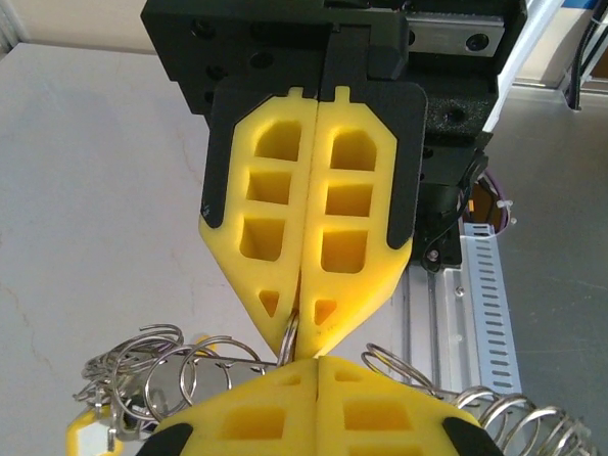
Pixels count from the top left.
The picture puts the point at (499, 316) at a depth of 43.9 centimetres.
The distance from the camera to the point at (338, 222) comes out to 9.3 centimetres.
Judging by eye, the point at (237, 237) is 9.5 centimetres from the camera.
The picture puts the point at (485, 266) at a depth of 47.6 centimetres.
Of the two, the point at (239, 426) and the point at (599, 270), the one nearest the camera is the point at (239, 426).
